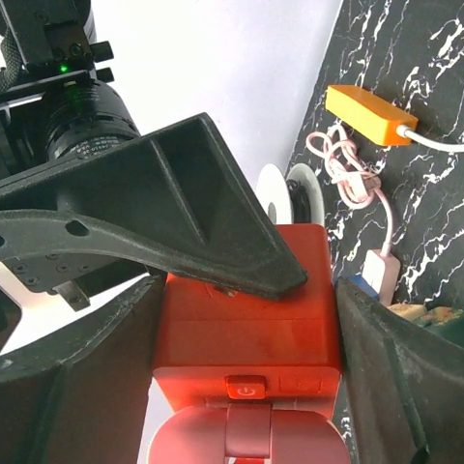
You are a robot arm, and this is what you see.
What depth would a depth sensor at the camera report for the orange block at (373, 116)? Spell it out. fifty centimetres
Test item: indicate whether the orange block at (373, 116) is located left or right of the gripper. right
